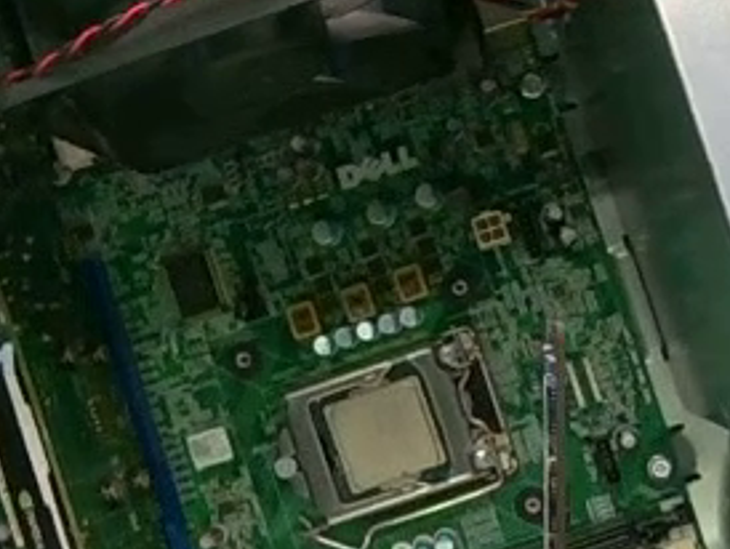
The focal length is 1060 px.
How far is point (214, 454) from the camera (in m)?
0.34
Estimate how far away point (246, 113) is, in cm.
28.3
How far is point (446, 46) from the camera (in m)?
0.27
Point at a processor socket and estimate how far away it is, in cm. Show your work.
Position in the image: (398, 438)
Opposite edges: (305, 479), (496, 405)
Apparent size = sqrt((496 - 305)^2 + (479 - 405)^2) = 205 px
True size ≈ 6.6 cm
Depth = focal length * true size / apparent size = 1060 * 6.6 / 205 = 34.1 cm
